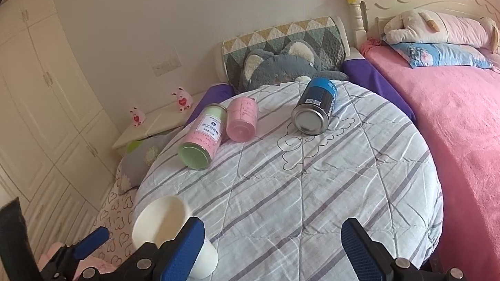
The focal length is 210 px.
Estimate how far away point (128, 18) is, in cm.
99.6
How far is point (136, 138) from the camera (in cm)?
129.1
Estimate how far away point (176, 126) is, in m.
1.209
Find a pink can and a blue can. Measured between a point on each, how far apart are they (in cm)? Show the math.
Pink can: pixel (244, 109), depth ≈ 38.3 cm
Blue can: pixel (310, 115), depth ≈ 32.9 cm
Difference across the image ≈ 11.6 cm
Depth difference = 38.3 - 32.9 = 5.4 cm
Total distance = sqrt(difference across the image^2 + depth difference^2) = sqrt(11.6^2 + 5.4^2) = 12.8 cm
